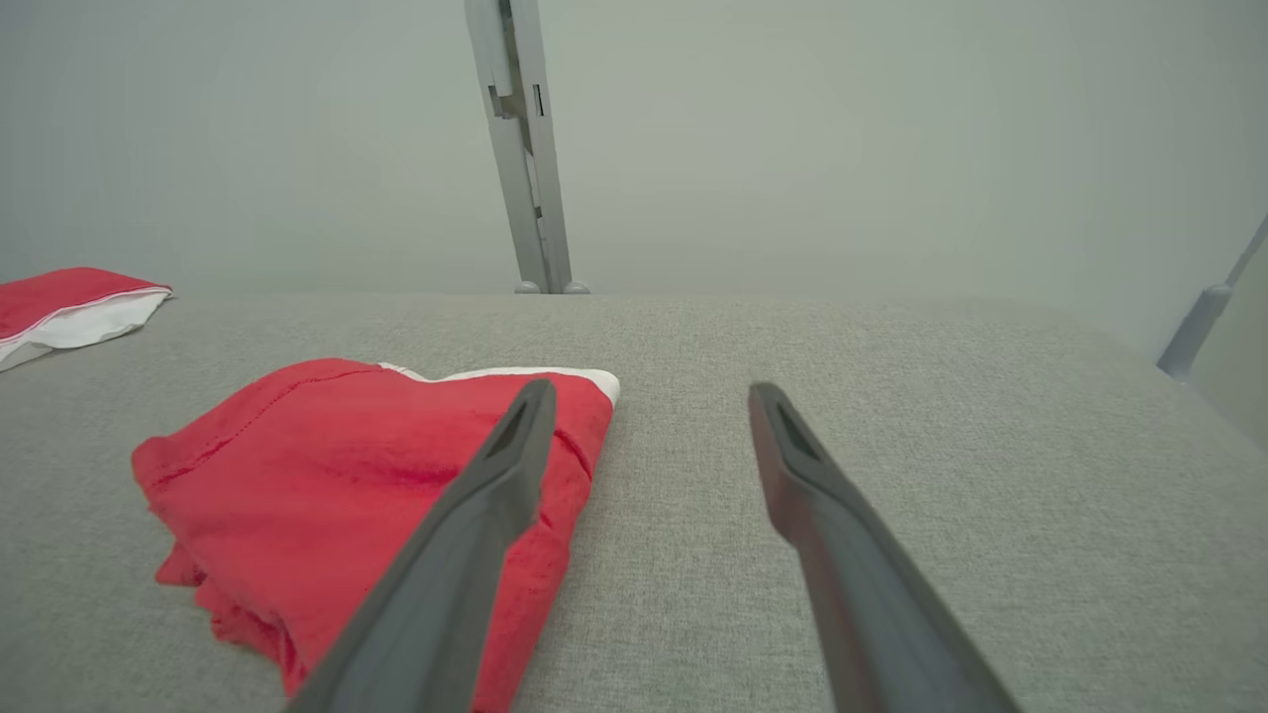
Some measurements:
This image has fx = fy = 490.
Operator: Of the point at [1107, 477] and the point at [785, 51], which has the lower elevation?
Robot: The point at [1107, 477].
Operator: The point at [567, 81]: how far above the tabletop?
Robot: 13.2 centimetres.
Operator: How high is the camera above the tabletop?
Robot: 18.5 centimetres.
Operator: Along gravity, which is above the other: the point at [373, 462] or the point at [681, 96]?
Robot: The point at [681, 96].
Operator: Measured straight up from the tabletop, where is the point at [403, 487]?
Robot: 4.1 centimetres.
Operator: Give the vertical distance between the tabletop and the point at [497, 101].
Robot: 11.2 centimetres.
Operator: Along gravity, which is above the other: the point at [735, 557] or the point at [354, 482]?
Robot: The point at [354, 482].
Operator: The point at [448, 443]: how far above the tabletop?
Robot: 5.0 centimetres.
